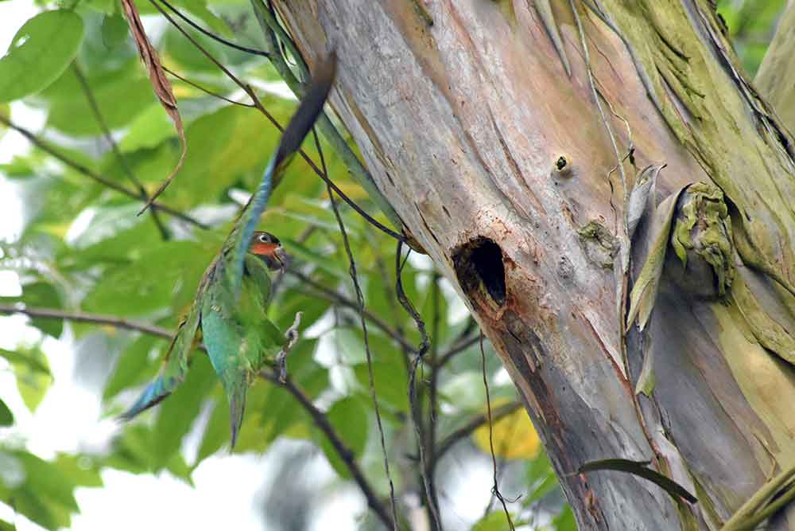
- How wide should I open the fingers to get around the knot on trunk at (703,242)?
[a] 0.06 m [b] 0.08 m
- [a]
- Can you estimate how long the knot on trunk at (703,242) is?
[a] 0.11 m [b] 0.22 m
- [a]
